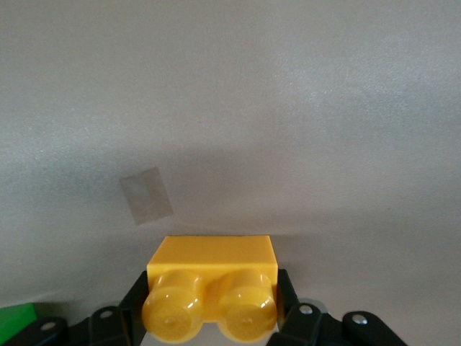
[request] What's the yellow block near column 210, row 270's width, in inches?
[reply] 2.3 inches
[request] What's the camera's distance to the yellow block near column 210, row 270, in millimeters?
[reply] 134 millimeters
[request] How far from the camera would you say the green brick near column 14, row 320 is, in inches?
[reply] 6.4 inches
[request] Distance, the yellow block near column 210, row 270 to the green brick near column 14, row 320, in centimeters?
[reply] 12.7 centimeters
